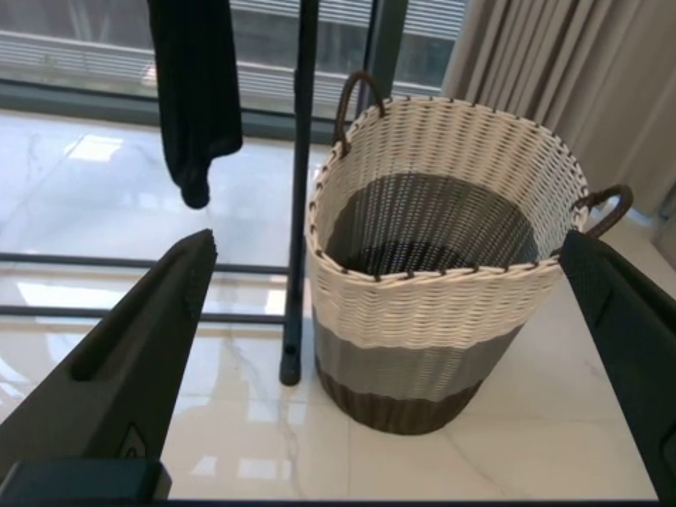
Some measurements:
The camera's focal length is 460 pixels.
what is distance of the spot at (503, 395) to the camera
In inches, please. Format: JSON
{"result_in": 35.6}

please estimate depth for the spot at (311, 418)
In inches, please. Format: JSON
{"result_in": 32.5}

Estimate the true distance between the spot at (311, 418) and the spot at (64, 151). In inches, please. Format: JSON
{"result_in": 42.2}

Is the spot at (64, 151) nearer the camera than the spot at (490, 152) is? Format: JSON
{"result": false}

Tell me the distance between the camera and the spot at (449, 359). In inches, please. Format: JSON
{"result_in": 23.7}

